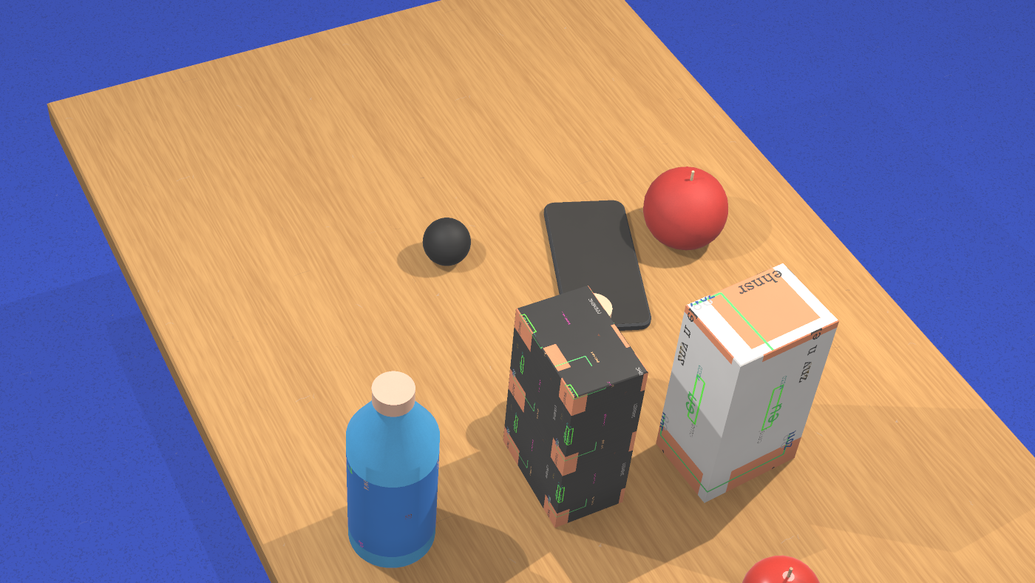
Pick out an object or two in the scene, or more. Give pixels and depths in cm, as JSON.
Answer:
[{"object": "bottle", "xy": [392, 475], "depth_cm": 108.7}, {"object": "phone", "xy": [598, 257], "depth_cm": 139.9}]

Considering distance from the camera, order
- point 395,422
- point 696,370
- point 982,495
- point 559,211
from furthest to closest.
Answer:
point 559,211 > point 982,495 > point 696,370 > point 395,422

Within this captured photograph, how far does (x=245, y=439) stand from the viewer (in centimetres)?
124.6

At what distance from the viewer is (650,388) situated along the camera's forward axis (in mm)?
1309

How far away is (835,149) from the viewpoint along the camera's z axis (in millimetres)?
2910

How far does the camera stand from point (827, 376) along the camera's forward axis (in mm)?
1331

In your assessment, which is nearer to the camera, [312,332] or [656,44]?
[312,332]

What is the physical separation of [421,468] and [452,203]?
407 millimetres

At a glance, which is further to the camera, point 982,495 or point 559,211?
point 559,211

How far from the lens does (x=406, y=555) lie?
45.88 inches

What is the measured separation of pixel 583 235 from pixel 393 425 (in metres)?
0.397

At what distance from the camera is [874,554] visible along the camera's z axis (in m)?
1.211

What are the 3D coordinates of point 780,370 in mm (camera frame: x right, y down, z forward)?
(194, 58, 1148)

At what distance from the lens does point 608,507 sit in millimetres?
1223

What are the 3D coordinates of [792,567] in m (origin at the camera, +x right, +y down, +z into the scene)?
(0.200, 0.201, 1.133)

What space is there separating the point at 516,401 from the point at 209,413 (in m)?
0.255

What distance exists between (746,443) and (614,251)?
0.887ft

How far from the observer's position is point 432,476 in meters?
1.116
